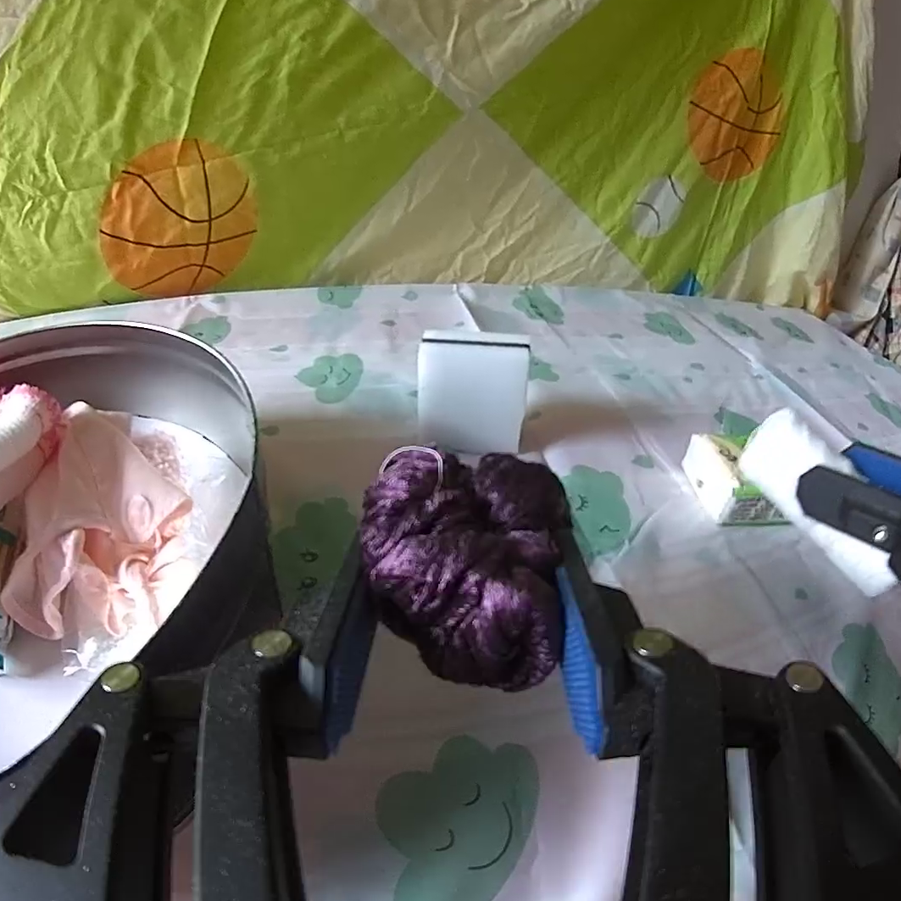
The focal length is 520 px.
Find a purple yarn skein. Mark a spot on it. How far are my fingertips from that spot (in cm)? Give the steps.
Where the fingertips would meet: at (461, 549), depth ~ 13.1 cm
Purple yarn skein: at (460, 555), depth ~ 9.6 cm
Forward = object depth - fingertip depth = 9.6 - 13.1 = -3.5 cm
Right of the fingertips ~ 0.0 cm
Down from the fingertips ~ -0.8 cm
Straight-line distance = sqrt(forward**2 + right**2 + down**2) = sqrt((-3.5)**2 + 0.0**2 + (-0.8)**2) = 3.6 cm
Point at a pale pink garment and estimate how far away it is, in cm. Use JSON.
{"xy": [97, 563], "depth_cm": 12.1}
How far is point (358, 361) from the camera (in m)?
0.343
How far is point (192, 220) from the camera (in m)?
0.366
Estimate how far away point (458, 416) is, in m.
0.256
